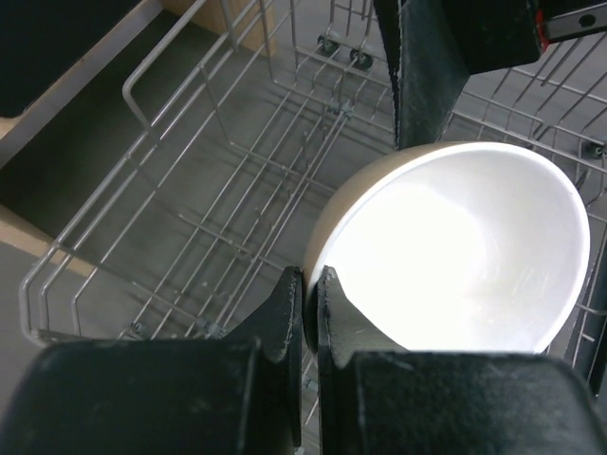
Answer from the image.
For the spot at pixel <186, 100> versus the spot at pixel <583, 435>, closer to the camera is the spot at pixel <583, 435>.
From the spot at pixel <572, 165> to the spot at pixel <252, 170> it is 16.4 inches.
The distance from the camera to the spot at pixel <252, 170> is 18.8 inches.
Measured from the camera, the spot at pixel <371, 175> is 4.9 inches away.
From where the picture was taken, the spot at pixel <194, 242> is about 17.5 inches away.
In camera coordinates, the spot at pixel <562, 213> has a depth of 5.6 inches.
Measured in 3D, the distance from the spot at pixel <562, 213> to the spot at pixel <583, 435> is 5.4 inches.
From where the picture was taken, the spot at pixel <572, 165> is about 18.8 inches away.
